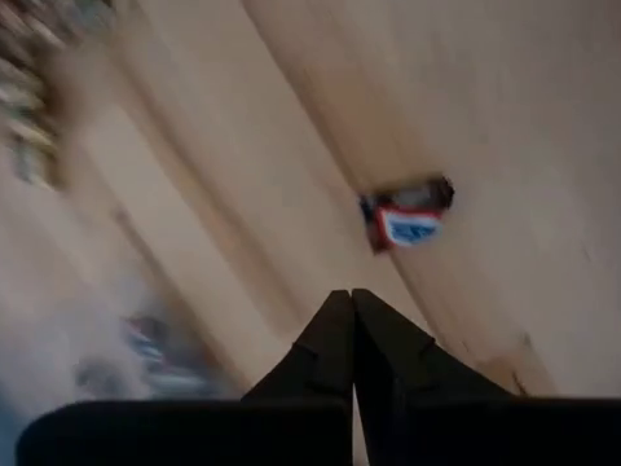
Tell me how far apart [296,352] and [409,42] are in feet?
0.562

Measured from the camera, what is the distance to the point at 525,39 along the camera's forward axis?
0.183m

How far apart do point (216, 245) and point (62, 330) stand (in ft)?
0.541

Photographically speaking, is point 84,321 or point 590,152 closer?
point 590,152

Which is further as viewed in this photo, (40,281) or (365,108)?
(40,281)

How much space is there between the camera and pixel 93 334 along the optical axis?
315mm

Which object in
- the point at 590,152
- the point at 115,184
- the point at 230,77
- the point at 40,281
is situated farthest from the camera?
the point at 40,281

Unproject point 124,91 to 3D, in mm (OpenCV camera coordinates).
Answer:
(-106, -81, 238)

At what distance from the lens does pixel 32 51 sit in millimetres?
234

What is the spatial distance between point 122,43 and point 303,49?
103 mm

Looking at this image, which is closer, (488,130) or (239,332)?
(488,130)

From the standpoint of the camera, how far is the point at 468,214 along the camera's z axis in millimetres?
215

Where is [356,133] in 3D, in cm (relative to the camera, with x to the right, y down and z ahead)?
(2.3, -5.1, 21.5)

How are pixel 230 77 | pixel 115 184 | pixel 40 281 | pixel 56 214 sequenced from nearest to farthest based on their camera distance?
pixel 230 77 < pixel 115 184 < pixel 56 214 < pixel 40 281

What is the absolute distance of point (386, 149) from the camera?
21.4 centimetres

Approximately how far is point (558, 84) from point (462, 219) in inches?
2.89

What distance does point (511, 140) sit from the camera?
19.8 cm

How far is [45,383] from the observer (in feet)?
1.152

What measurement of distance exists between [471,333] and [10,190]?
315mm

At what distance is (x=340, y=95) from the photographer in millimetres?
210

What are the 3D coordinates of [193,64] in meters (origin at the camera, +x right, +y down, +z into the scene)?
(-0.062, -0.090, 0.222)

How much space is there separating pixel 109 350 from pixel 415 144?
26.9 cm

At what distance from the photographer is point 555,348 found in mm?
229
